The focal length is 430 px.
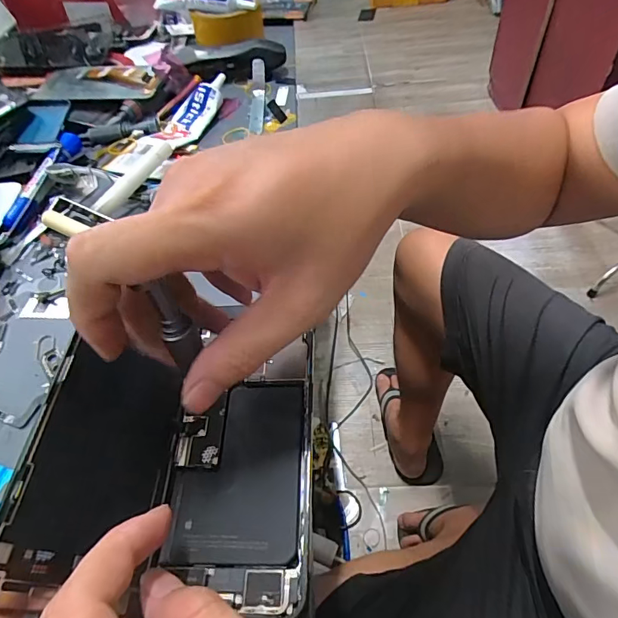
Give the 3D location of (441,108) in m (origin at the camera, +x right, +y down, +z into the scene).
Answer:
(0.557, -0.846, 1.830)

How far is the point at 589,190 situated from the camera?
319mm

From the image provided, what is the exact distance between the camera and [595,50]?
47.59 inches

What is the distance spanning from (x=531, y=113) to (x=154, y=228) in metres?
0.295

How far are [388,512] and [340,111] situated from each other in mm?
1782

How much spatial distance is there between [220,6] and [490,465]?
952mm

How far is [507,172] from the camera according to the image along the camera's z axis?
0.900ft

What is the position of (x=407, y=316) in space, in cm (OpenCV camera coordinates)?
(15.5, 1.2, 68.5)

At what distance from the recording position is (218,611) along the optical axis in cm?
15.5

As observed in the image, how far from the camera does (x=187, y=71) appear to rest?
52.8 centimetres

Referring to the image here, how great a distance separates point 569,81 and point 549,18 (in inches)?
7.25

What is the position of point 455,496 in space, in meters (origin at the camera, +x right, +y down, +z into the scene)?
(0.302, 0.387, 0.895)

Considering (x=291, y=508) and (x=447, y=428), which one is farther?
(x=447, y=428)

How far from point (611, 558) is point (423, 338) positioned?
1.361 ft

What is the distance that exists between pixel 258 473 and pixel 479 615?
0.321 metres

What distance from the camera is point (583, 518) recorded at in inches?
11.97

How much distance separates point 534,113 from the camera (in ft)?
1.045

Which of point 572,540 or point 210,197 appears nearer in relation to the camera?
point 210,197

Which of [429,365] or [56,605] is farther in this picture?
[429,365]

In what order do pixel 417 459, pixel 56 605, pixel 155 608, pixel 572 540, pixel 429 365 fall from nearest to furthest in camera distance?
pixel 56 605 → pixel 155 608 → pixel 572 540 → pixel 429 365 → pixel 417 459

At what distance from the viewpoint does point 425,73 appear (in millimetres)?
2044

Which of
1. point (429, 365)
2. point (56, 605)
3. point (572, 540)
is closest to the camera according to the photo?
point (56, 605)

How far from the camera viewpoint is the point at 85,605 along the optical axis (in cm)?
13.6
